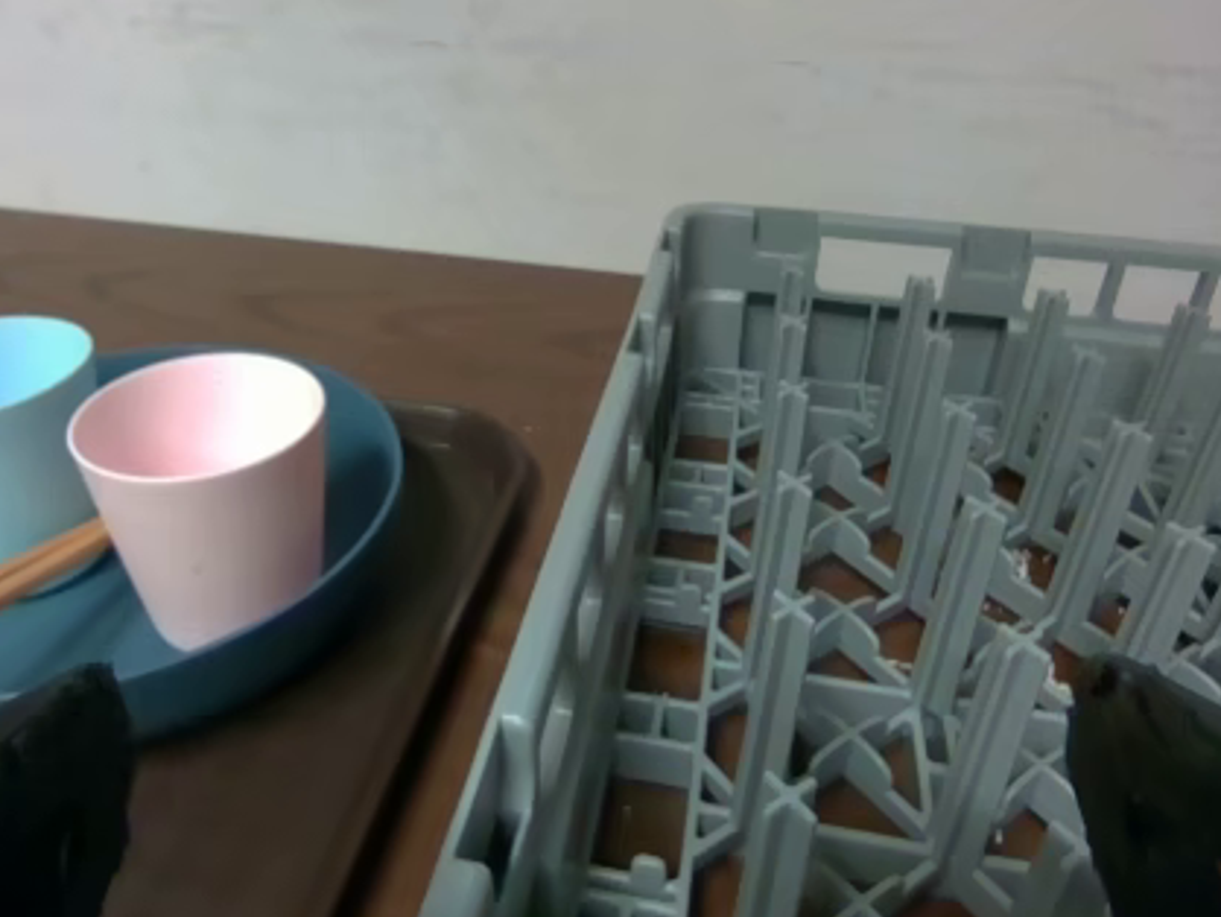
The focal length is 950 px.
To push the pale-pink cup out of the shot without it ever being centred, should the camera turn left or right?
right
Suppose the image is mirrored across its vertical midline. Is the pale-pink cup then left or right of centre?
right
